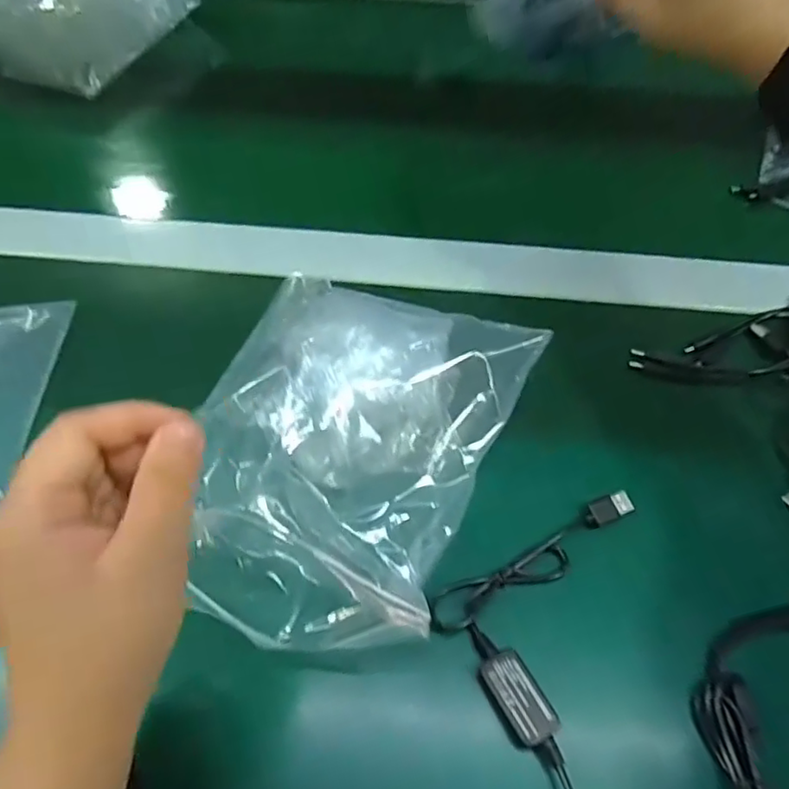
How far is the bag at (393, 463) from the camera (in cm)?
34.8
